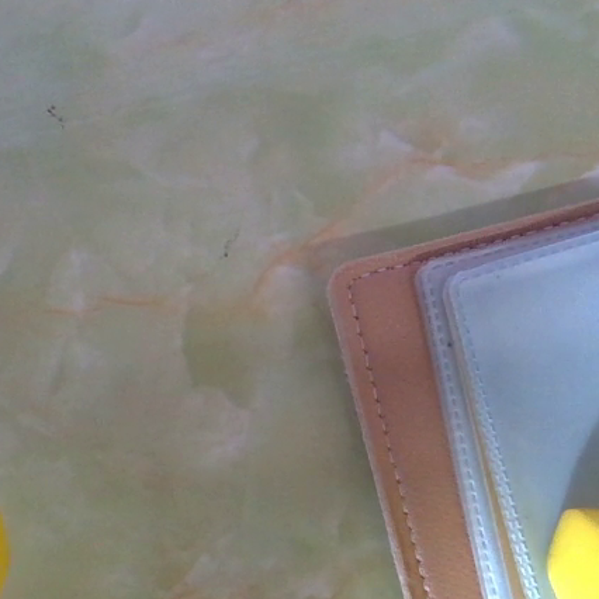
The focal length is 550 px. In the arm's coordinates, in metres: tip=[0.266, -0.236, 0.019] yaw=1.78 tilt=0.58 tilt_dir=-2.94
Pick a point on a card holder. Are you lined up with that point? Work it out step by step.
Card holder: pixel (587, 336)
Where the gripper would land: (279, 491)
Gap right in the picture ~ 0.056 m
Gap up in the picture ~ 0.029 m
Picture right, in the arm's axes = (cos(yaw), sin(yaw)) = (cos(1.78), sin(1.78)) = (-0.208, 0.978)
Picture up, in the arm's axes = (-sin(yaw), cos(yaw)) = (-0.978, -0.208)
Move = gap right * picture right + gap up * picture up = 0.056 * (-0.208, 0.978) + 0.029 * (-0.978, -0.208) = (-0.040, 0.049) m
Goal = tip + move = (0.266, -0.236) + (-0.040, 0.049) = (0.226, -0.187) m
Distance to move = sqrt((-0.040)**2 + 0.049**2) = 0.063 m
Lined up (within 0.02 m)? 0.063 >= 0.02, so no
